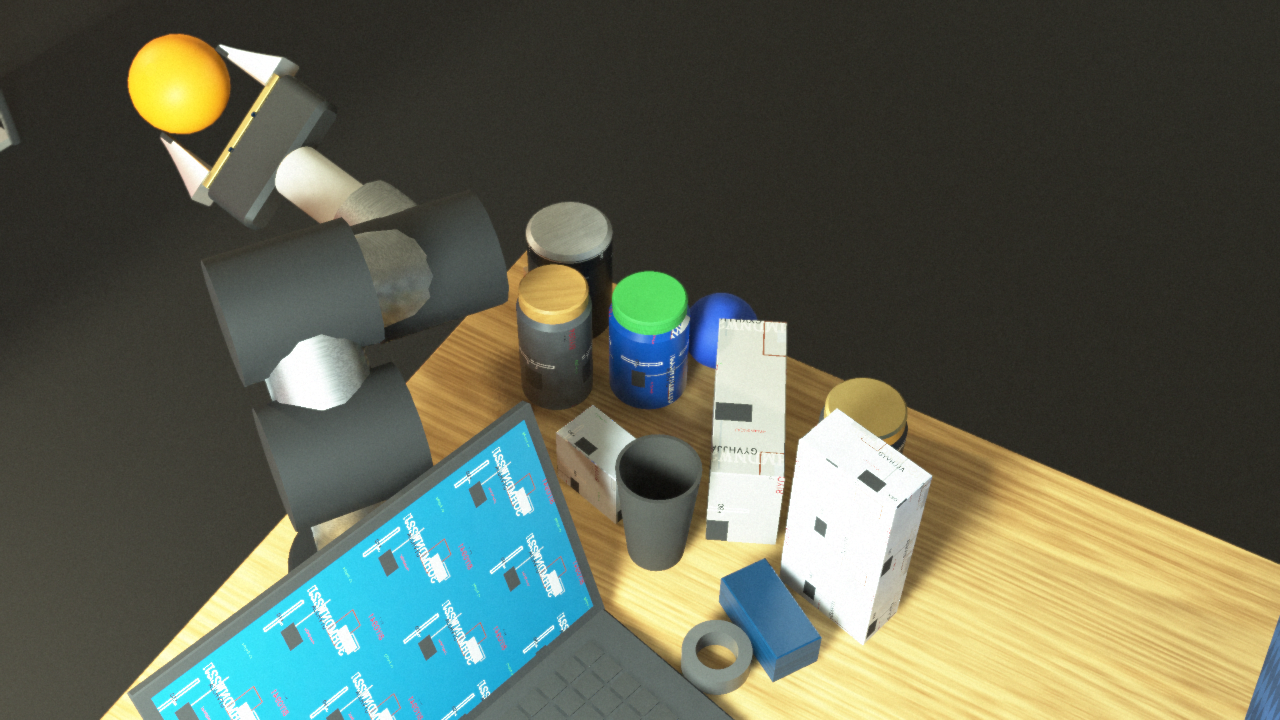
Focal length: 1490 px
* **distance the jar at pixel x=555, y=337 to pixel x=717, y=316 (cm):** 15
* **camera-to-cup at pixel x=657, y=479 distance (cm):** 116
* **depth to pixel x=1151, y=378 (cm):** 234
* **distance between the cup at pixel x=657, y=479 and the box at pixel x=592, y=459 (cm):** 5
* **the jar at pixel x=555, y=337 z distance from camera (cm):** 120
